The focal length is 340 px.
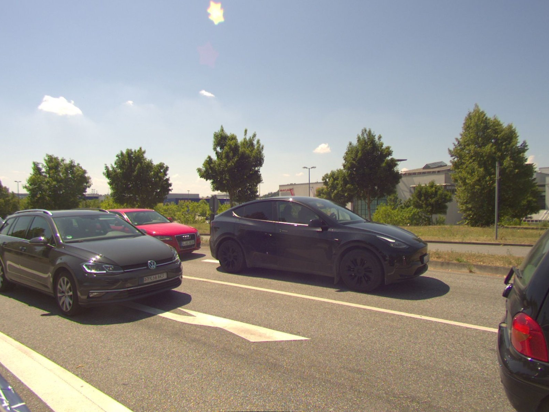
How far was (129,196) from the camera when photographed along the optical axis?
123 ft

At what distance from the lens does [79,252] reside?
4.57 metres

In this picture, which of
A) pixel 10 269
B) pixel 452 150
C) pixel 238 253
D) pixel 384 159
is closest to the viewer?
pixel 10 269

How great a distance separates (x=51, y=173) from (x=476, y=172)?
140 feet

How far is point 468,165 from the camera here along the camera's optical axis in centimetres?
2370

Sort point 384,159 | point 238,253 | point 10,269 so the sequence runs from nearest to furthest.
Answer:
1. point 10,269
2. point 238,253
3. point 384,159

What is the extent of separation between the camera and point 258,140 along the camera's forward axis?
30.3 meters

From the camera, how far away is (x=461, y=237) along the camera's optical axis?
50.8 feet

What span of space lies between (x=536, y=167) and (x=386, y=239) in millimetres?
24277

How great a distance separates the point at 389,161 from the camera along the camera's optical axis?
31.0 meters

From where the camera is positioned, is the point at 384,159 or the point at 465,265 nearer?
the point at 465,265

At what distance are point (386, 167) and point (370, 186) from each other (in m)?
2.44

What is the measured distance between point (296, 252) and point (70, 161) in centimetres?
4278

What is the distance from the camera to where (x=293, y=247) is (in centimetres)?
650

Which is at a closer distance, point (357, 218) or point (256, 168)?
point (357, 218)

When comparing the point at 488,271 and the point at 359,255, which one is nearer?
the point at 359,255

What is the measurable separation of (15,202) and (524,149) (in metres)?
68.7

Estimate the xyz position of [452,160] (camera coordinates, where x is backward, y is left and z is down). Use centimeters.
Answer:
(-2612, -1327, -331)

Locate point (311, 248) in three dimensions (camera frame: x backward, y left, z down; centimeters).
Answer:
(-628, -66, 75)

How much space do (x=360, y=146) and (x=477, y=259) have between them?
22270 millimetres

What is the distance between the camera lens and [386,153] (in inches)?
1133

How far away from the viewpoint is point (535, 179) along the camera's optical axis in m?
24.1

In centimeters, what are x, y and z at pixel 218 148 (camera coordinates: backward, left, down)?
(-2958, 490, -484)
